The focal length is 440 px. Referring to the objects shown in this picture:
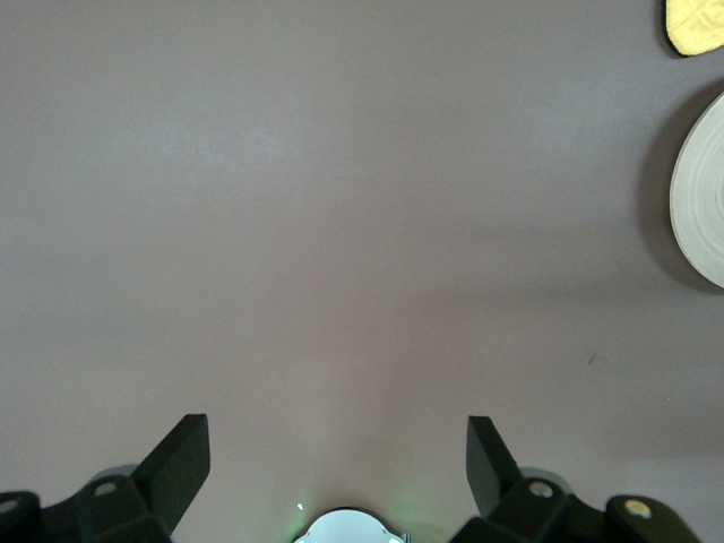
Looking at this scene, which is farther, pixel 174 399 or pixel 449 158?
pixel 174 399

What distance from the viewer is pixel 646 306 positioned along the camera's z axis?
0.631 metres

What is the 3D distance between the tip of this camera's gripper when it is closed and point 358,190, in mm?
474

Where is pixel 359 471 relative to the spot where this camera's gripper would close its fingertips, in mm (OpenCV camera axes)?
(0, 250, 536)

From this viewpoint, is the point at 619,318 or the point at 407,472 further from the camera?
the point at 407,472

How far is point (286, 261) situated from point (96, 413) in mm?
399

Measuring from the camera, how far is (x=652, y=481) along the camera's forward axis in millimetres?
692

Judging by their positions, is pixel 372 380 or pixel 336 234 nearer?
pixel 336 234

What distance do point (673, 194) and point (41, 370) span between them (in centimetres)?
94.2

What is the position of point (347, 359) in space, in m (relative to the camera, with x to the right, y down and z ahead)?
(-0.027, 0.124, 0.659)

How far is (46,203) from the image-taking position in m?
0.619

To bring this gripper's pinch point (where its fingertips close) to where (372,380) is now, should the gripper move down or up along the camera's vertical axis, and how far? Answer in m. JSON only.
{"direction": "down", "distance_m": 0.096}

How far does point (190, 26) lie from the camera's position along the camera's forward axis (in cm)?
56.4

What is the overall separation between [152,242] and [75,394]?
0.283 m

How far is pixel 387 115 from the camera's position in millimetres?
581

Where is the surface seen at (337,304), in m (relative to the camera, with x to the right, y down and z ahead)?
(-0.041, 0.042, 0.641)

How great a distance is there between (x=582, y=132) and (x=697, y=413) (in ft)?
1.526

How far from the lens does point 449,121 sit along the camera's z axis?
58.1 centimetres

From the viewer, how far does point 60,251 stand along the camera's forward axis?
0.634 metres

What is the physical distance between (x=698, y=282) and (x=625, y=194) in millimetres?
173

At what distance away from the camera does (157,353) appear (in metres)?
0.665

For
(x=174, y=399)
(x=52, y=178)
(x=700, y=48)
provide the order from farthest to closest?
(x=174, y=399)
(x=52, y=178)
(x=700, y=48)

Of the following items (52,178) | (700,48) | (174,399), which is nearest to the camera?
(700,48)

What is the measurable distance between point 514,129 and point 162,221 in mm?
502

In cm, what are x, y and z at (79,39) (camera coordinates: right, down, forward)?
(-37.5, -31.2, 57.1)

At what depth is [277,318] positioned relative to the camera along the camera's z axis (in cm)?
64.8

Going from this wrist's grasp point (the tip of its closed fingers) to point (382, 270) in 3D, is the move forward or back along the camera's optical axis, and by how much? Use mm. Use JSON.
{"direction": "forward", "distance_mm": 464}
